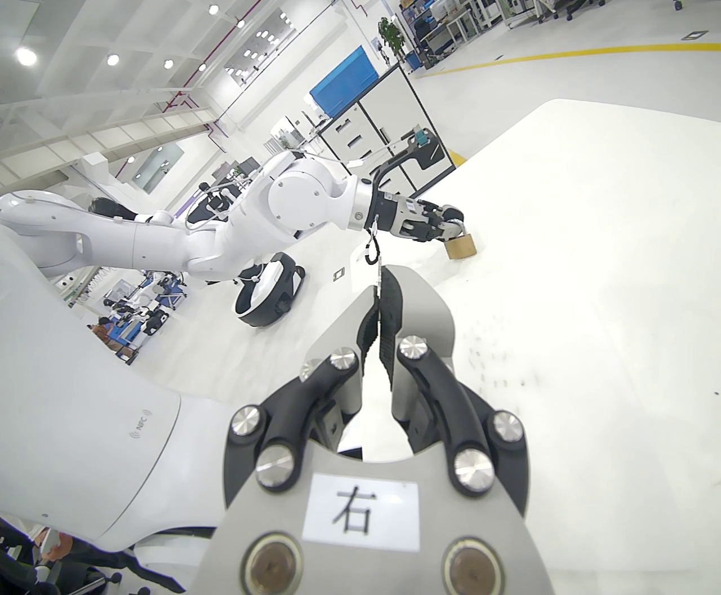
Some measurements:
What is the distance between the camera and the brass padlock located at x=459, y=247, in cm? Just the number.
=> 43.7
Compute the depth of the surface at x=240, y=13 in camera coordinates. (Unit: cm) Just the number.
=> 480.1
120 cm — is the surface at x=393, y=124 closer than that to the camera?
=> No
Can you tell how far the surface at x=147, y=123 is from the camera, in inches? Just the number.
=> 190.4
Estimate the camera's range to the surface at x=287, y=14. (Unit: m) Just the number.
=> 4.961
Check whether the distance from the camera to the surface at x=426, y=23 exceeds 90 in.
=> Yes
